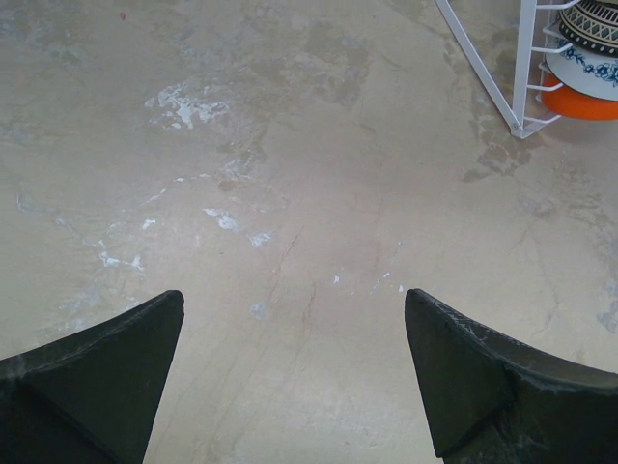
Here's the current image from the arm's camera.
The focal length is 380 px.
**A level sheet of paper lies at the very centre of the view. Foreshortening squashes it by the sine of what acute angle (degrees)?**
80 degrees

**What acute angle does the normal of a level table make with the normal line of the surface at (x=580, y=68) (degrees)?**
77 degrees

